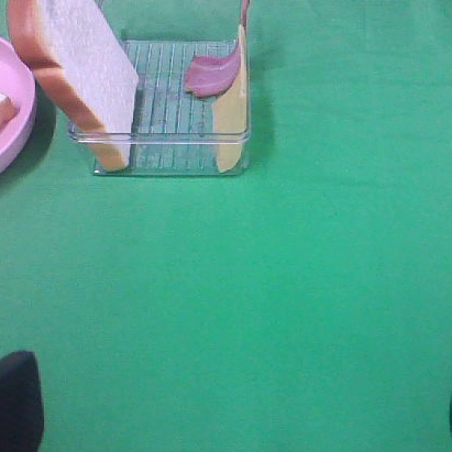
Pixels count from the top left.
The distance separating the plate at pixel <0, 135> from the fingertips is 15 inches.
